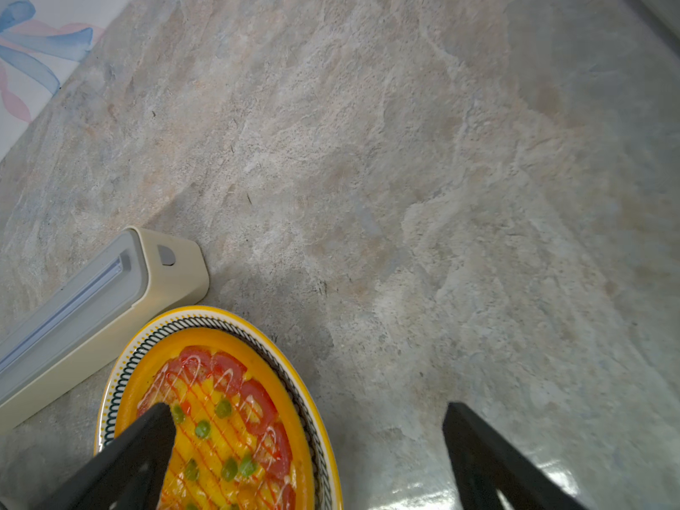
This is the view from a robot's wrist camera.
depth from camera for the surface at (239, 341)
Give it in inches. Return JSON.
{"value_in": 7.5}

For this image, determine the depth of the surface at (475, 69). Give it in inches. Return JSON.
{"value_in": 7.4}

Which is more close to camera, the surface at (18, 416) or the surface at (542, 58)? Return JSON.
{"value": "surface at (542, 58)"}

Distance of the surface at (517, 204) from the lens in inches? Return JSON.
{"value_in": 6.7}

